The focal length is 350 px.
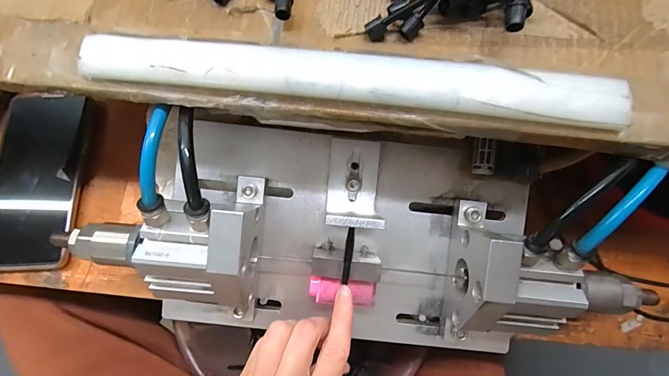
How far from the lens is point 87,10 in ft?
0.690

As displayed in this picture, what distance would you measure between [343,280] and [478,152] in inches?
5.26

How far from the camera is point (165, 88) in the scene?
193 millimetres

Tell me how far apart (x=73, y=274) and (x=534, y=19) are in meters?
0.396

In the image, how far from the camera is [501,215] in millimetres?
275

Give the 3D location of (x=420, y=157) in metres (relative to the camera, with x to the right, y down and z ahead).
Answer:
(0.067, -0.024, 0.271)

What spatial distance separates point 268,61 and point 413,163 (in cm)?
13.9

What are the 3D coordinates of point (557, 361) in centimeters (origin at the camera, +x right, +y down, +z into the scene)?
(52.7, 41.0, 82.0)

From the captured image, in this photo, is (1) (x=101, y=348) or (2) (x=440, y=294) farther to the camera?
(1) (x=101, y=348)

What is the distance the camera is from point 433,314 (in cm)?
27.5

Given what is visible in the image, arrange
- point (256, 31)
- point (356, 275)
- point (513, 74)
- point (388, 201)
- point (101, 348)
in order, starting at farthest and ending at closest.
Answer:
point (101, 348)
point (388, 201)
point (356, 275)
point (256, 31)
point (513, 74)

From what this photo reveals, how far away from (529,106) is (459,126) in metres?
0.035

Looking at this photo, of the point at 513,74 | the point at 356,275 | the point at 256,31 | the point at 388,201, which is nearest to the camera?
the point at 513,74

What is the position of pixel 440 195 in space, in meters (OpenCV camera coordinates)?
(0.083, 0.006, 0.272)

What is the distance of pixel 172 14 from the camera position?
0.685ft

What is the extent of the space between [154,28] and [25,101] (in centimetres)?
23.0

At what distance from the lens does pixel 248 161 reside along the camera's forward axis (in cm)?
27.0

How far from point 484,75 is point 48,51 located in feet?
0.800

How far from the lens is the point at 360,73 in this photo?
0.182 metres

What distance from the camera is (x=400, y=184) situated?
0.271m

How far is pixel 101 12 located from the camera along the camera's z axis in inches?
8.28

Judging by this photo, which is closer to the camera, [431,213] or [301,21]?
[301,21]
